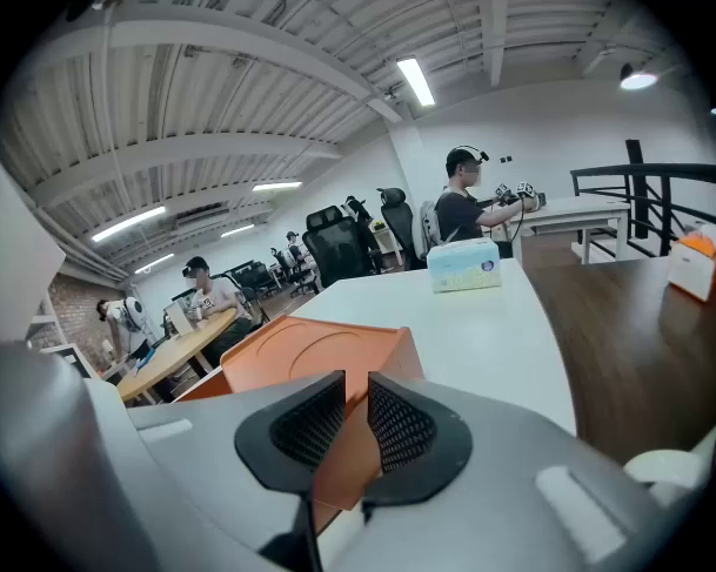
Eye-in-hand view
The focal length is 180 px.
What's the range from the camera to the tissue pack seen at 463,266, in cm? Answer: 30 centimeters or so.
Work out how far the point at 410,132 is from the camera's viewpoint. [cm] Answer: I'd say 277 centimeters.
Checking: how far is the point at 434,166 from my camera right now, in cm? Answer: 290 centimeters.
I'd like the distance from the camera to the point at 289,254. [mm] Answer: Around 3627 millimeters.
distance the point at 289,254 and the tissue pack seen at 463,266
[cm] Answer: Somewhere around 377 centimeters.
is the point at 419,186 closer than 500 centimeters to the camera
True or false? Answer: true
